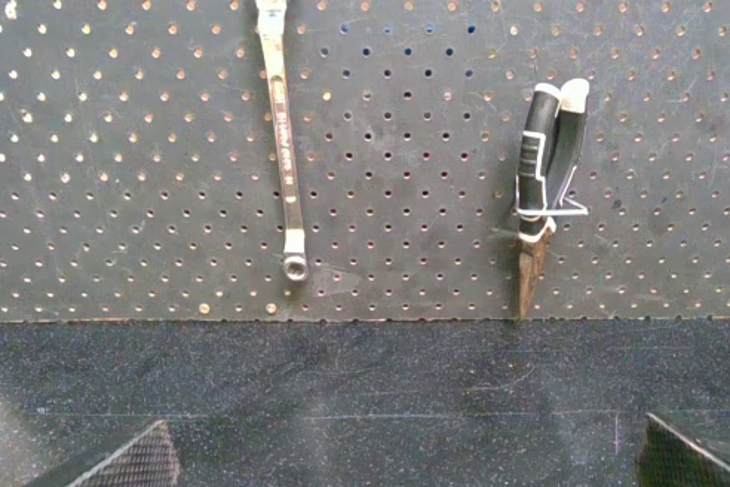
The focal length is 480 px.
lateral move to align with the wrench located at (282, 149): Left: 88 mm.
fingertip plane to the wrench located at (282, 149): 239 mm.
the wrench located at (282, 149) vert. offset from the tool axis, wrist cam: Up: 4 mm.
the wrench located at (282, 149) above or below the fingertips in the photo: Above.
